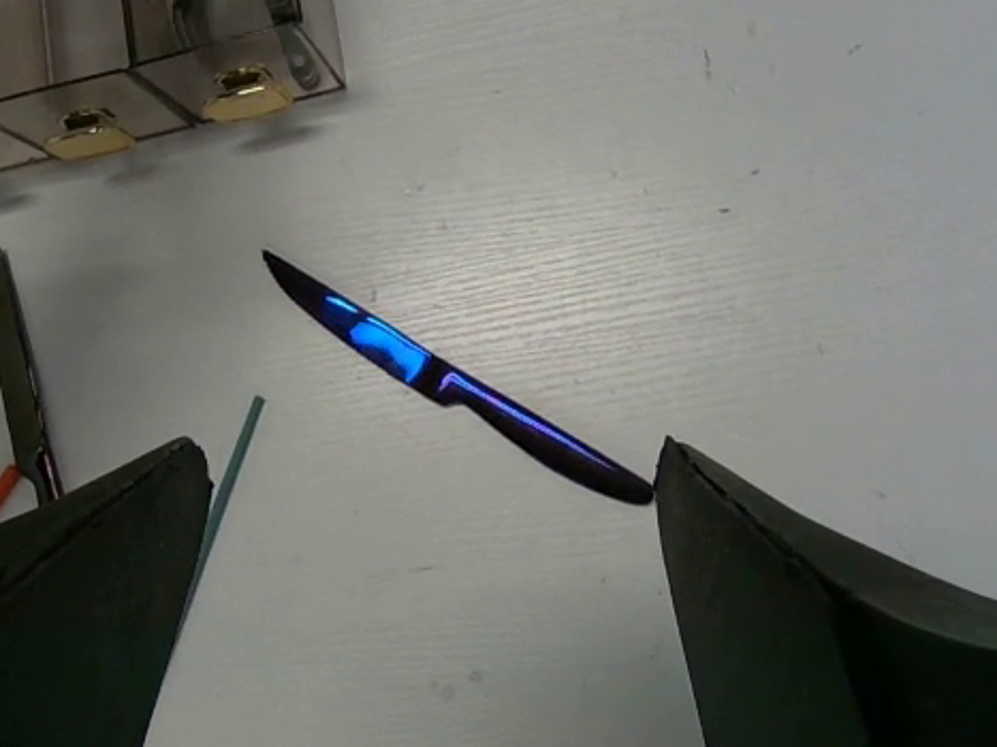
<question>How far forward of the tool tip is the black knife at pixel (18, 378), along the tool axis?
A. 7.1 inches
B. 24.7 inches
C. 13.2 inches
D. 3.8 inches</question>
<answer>A</answer>
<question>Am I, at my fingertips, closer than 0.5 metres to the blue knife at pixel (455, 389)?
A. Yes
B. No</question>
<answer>A</answer>
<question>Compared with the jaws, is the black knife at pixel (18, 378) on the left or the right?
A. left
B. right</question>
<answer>A</answer>
